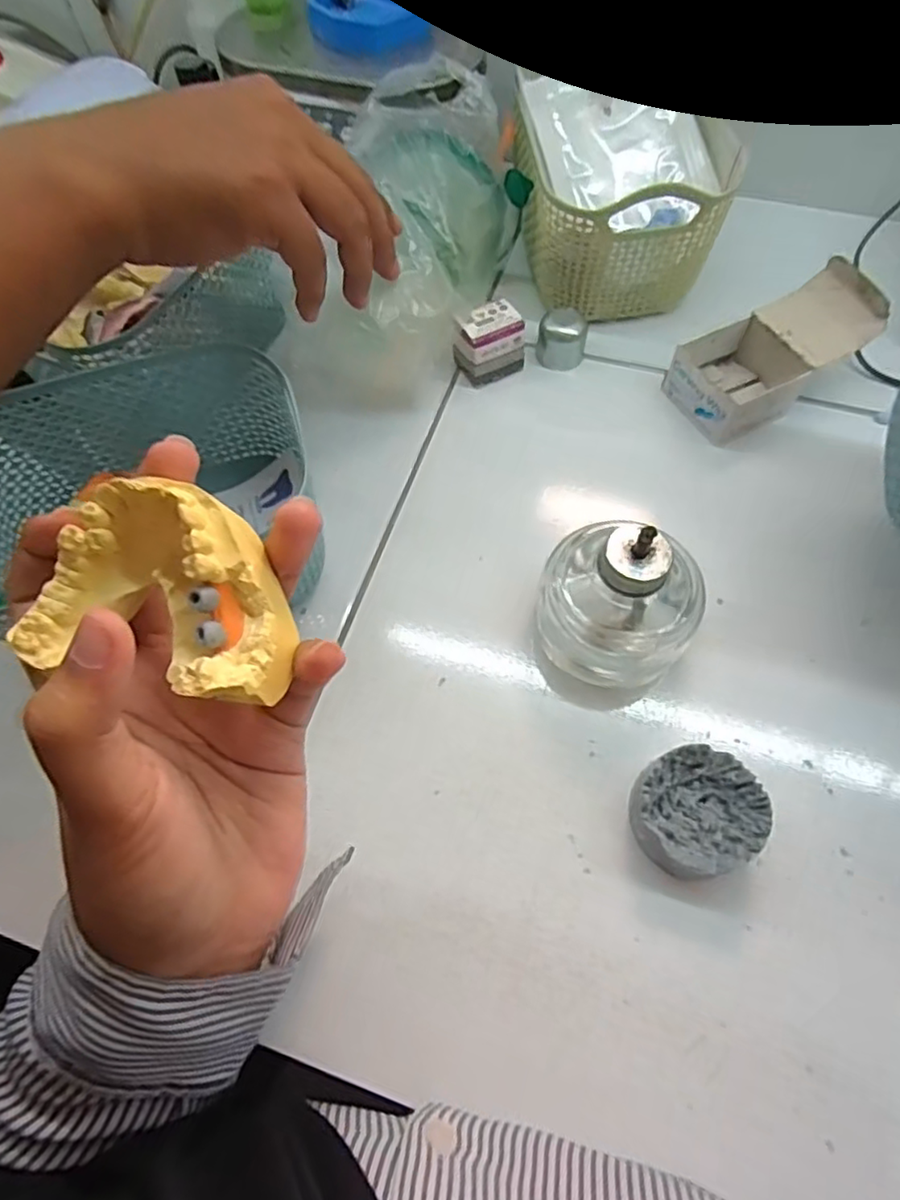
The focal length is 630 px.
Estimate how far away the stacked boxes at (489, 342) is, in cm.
39.0
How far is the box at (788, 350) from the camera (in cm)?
36.7
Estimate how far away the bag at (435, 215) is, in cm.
36.8
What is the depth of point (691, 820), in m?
0.260
